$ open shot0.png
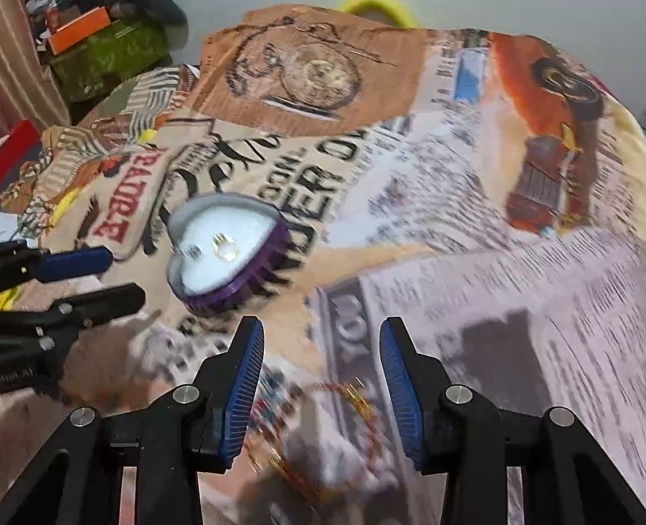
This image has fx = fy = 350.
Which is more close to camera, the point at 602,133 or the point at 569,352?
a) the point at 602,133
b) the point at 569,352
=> b) the point at 569,352
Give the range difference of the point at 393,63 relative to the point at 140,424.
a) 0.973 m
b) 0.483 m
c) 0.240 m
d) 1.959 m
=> b) 0.483 m
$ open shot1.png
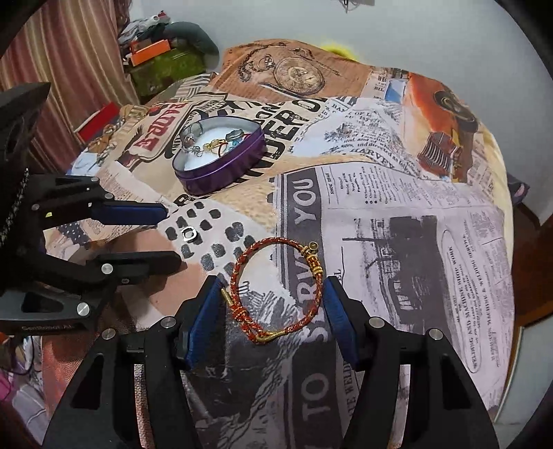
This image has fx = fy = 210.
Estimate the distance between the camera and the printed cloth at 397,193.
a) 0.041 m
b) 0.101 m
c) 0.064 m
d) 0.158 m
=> d) 0.158 m
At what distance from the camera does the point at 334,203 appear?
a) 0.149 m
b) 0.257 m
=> a) 0.149 m
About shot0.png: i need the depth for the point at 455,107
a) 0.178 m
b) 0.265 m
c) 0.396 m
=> c) 0.396 m
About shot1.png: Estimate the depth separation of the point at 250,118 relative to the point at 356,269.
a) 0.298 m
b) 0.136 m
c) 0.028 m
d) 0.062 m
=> b) 0.136 m
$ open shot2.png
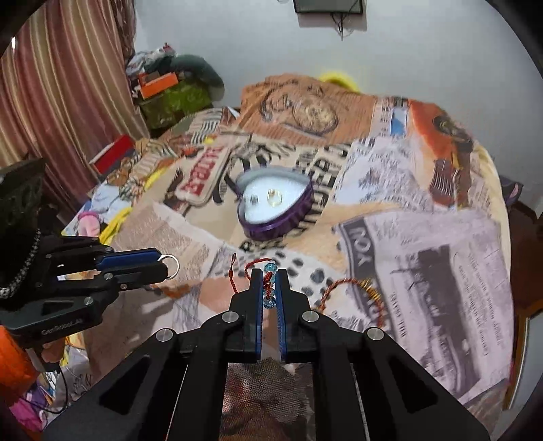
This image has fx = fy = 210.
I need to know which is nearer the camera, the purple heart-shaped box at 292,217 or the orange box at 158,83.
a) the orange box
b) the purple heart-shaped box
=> b) the purple heart-shaped box
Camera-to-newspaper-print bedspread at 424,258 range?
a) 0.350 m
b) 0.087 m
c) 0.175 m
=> c) 0.175 m
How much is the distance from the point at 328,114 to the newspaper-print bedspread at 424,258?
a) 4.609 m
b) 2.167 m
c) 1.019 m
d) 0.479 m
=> d) 0.479 m
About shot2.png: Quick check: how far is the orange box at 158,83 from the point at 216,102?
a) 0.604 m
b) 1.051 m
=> a) 0.604 m
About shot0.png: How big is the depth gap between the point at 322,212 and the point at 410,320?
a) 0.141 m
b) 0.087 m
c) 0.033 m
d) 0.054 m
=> b) 0.087 m
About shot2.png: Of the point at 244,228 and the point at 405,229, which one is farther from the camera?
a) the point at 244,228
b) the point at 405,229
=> a) the point at 244,228
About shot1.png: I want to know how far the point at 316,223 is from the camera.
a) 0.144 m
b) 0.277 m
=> a) 0.144 m
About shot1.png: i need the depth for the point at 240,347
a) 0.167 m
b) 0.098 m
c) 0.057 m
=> b) 0.098 m
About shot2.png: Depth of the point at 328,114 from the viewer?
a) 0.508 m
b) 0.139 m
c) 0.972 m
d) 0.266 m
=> a) 0.508 m
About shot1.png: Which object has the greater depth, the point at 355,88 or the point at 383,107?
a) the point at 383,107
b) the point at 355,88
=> b) the point at 355,88
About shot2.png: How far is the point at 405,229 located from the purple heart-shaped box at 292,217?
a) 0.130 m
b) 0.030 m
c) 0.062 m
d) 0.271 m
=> a) 0.130 m
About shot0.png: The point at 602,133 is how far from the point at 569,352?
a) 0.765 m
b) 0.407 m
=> b) 0.407 m
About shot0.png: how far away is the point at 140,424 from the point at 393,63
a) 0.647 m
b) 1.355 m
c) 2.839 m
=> a) 0.647 m
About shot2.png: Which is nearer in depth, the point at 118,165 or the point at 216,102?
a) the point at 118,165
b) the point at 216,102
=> a) the point at 118,165
